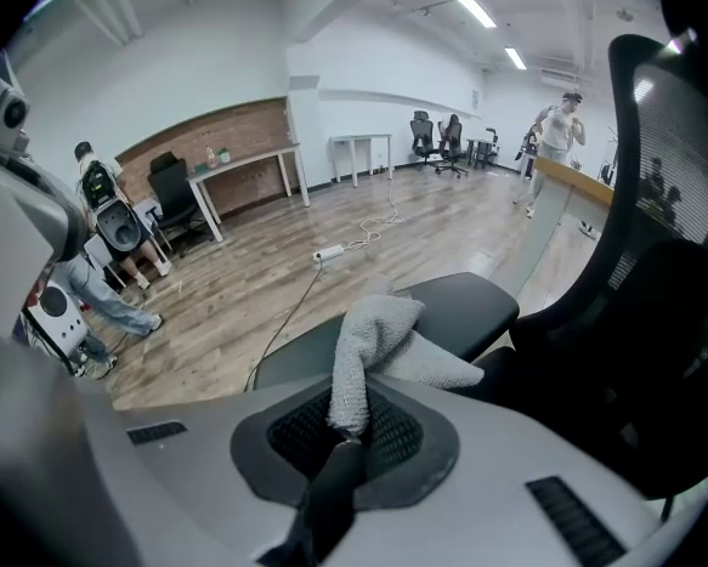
1. Depth to the spot at (311, 196), please.
2.44 m
2. I want to know how far the spot at (251, 182) is from the camera.
2.17 m
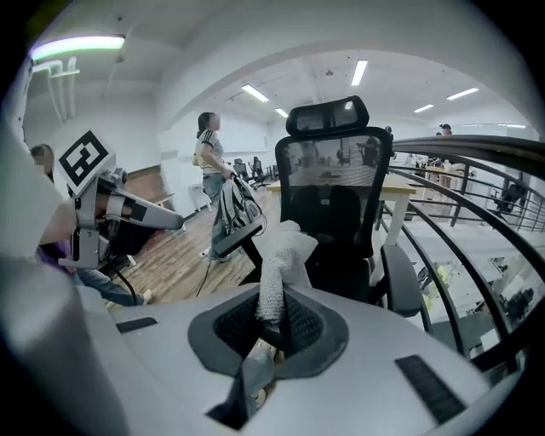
3. Depth to the spot at (268, 294), please.
0.08 m
4. I want to know how far the spot at (203, 303) is from the camera.
0.06 m
